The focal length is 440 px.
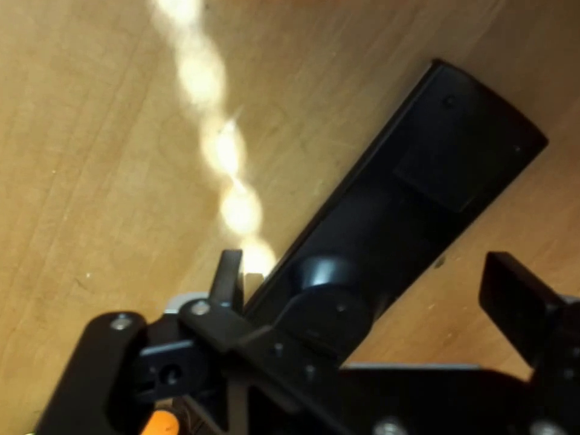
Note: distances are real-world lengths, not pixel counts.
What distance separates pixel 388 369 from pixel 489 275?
0.077 meters

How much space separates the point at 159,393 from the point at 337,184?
9.7cm

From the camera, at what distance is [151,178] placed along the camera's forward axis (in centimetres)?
16.3

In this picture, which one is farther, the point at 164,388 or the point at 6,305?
the point at 6,305

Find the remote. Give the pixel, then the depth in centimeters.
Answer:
(394, 223), 16.7 centimeters

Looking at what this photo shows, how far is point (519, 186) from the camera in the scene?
0.177 metres

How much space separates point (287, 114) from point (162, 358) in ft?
0.294

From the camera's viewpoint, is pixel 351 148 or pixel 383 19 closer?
pixel 383 19

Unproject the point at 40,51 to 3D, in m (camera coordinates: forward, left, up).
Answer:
(0.138, 0.079, 0.053)

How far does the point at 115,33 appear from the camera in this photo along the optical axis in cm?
13.7

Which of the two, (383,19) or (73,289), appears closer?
(383,19)

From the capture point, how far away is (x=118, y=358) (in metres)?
0.093

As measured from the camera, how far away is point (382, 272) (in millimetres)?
176

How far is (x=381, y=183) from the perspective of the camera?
15.9cm

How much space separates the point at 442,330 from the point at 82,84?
0.186m

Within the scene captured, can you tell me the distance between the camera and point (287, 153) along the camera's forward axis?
162mm

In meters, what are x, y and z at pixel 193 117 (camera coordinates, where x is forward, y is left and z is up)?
(0.153, 0.034, 0.035)

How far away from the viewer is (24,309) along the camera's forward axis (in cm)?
18.9
